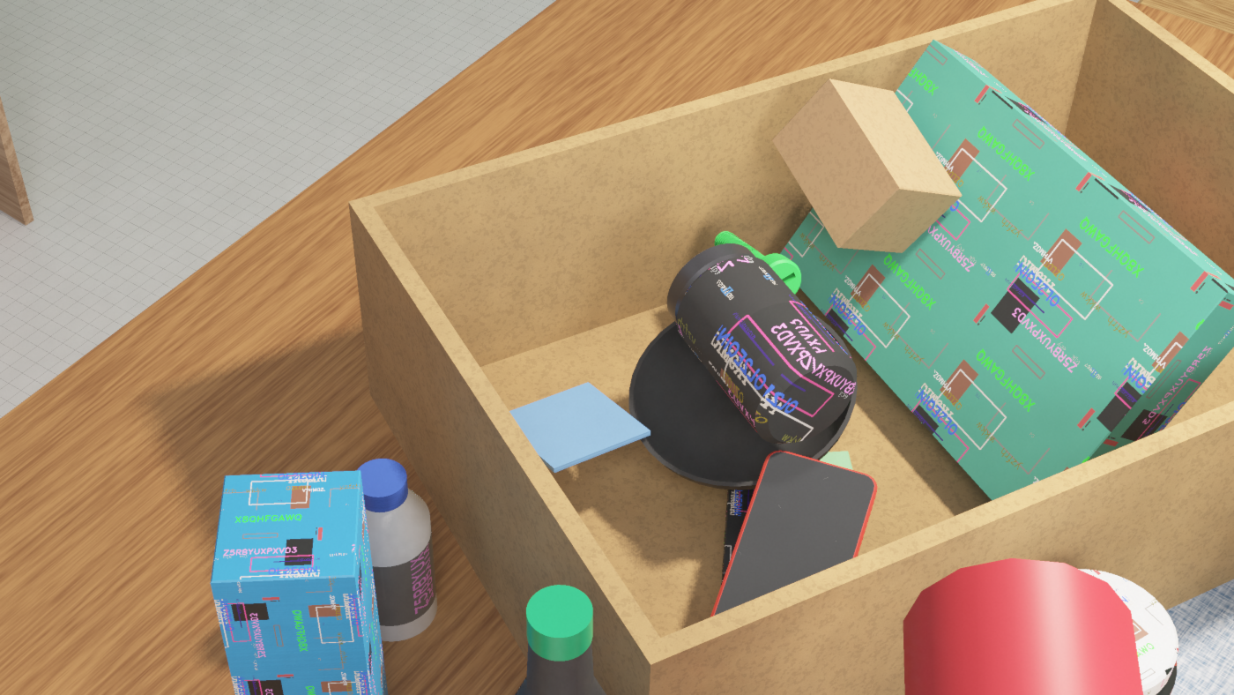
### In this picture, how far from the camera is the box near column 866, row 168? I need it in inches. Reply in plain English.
By my estimate, the box near column 866, row 168 is 44.0 inches from the camera.

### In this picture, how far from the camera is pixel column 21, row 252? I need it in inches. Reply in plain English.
By my estimate, pixel column 21, row 252 is 88.7 inches from the camera.

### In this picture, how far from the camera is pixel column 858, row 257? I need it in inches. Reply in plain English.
By my estimate, pixel column 858, row 257 is 47.7 inches from the camera.

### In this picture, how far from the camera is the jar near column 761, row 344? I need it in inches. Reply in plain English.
By my estimate, the jar near column 761, row 344 is 40.8 inches from the camera.

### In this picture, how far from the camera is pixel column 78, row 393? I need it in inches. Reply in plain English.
By my estimate, pixel column 78, row 393 is 47.2 inches from the camera.

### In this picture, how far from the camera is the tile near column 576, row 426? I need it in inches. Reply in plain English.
By my estimate, the tile near column 576, row 426 is 43.2 inches from the camera.

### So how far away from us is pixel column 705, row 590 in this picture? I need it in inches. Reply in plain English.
From the lens, pixel column 705, row 590 is about 42.4 inches away.

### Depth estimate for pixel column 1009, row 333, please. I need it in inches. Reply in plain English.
Pixel column 1009, row 333 sits 43.7 inches from the camera.

